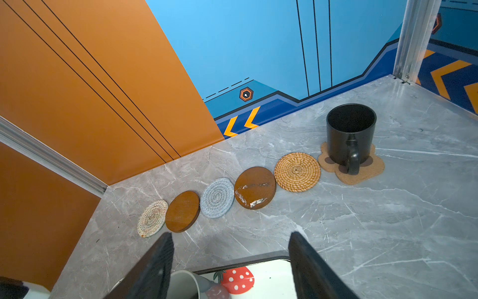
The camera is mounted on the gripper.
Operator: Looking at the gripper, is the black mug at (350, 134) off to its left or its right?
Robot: Right
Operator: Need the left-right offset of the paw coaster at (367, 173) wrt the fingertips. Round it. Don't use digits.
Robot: Twenty-eight centimetres right
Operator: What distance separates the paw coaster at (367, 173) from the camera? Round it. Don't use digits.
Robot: Thirty-four centimetres
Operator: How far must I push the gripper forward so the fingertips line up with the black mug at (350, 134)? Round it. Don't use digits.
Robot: Twenty-two centimetres
